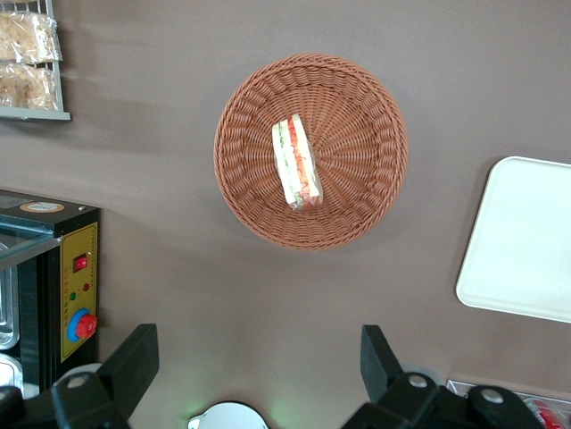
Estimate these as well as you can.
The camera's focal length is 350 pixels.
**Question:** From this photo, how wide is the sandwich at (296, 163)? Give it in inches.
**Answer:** 2.0in

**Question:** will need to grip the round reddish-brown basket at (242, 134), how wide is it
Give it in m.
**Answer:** 0.290m

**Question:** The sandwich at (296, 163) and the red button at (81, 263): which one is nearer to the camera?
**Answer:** the sandwich

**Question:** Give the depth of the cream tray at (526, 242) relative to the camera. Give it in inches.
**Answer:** 22.8in

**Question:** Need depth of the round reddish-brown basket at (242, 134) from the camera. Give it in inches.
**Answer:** 21.9in

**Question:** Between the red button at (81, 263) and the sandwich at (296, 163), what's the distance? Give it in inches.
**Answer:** 16.3in

